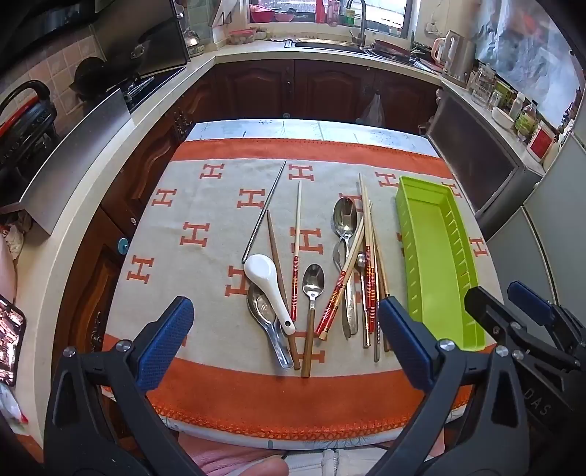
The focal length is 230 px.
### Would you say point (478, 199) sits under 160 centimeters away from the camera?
Yes

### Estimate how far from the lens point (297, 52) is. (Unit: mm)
734 millimeters

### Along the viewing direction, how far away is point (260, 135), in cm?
50.0 centimeters

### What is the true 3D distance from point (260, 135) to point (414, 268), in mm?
430 millimeters

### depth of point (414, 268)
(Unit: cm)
27.3 centimeters

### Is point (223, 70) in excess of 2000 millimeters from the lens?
No

